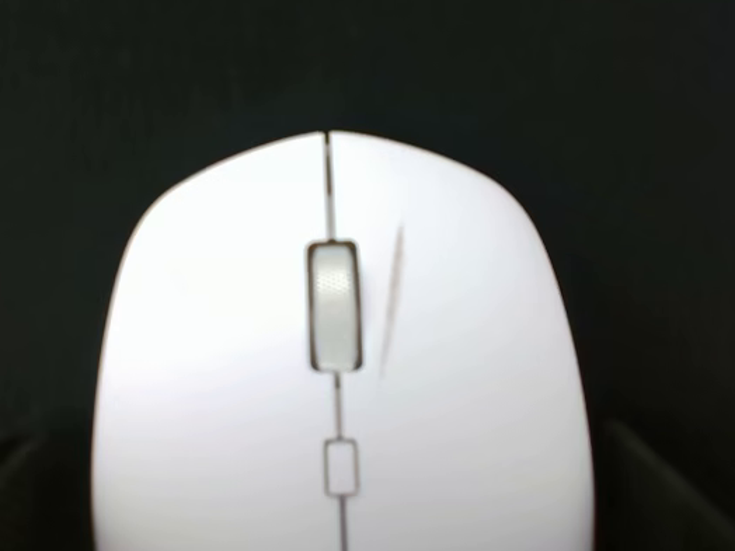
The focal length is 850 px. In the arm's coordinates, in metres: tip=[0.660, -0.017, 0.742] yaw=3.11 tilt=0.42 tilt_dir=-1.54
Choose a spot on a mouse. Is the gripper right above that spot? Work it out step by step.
Mouse: at (340, 391)
Spot straight below the gripper: (316, 463)
Offset right in the image ≈ 0.003 m
Offset up in the image ≈ 0.014 m
Image right, in the arm's axes = (cos(yaw), sin(yaw)) = (cos(3.11), sin(3.11)) = (-1.000, 0.032)
Image up, in the arm's axes = (-sin(yaw), cos(yaw)) = (-0.032, -1.000)
Move = offset right × image right + offset up × image up = 0.003 × (-1.000, 0.032) + 0.014 × (-0.032, -1.000) = (-0.003, -0.014) m
Target = tip + move = (0.660, -0.017) + (-0.003, -0.014) = (0.657, -0.031) m
Distance to move = √((-0.003)² + (-0.014)²) = 0.014 m
Lined up (within 0.02 m)? 0.014 < 0.02, so yes
